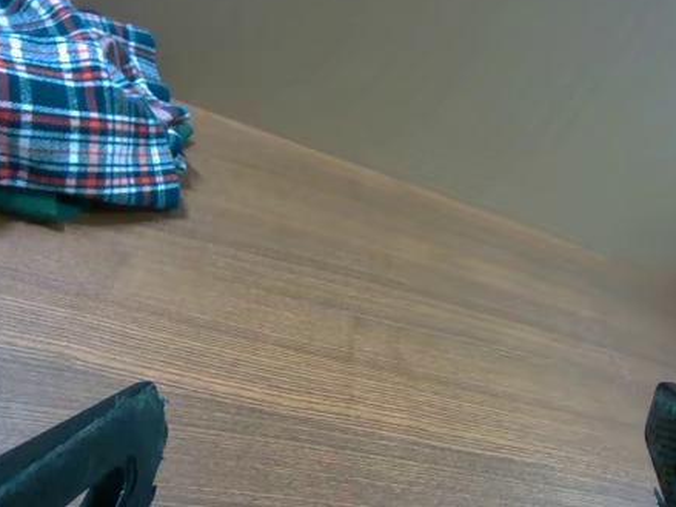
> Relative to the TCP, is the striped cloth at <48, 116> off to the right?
no
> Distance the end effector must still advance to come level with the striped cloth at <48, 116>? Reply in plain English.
The approach-axis offset between the TCP and the striped cloth at <48, 116> is 9.5 in.
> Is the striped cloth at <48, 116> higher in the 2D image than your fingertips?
Yes.
